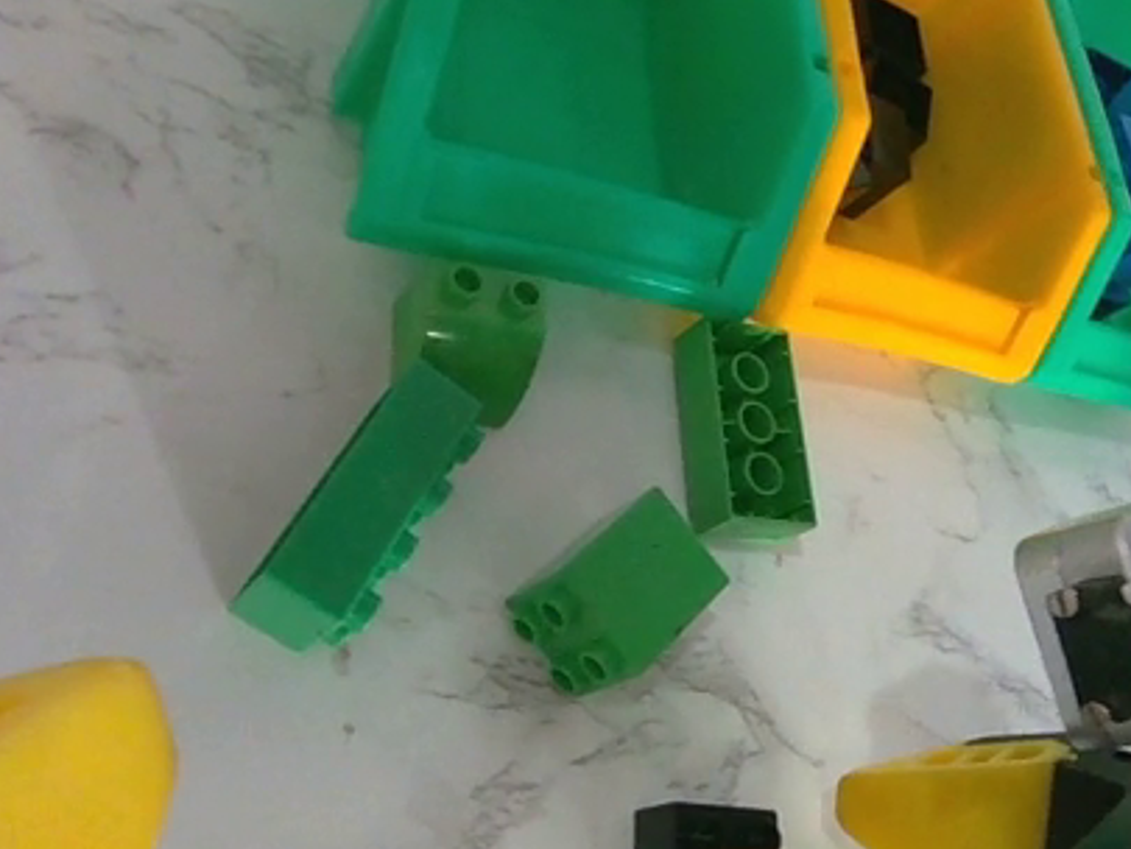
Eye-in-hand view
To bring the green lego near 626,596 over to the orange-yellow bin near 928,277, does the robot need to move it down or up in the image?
up
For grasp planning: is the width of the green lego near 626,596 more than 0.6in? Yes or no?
yes
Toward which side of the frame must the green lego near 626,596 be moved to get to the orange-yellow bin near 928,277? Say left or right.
right
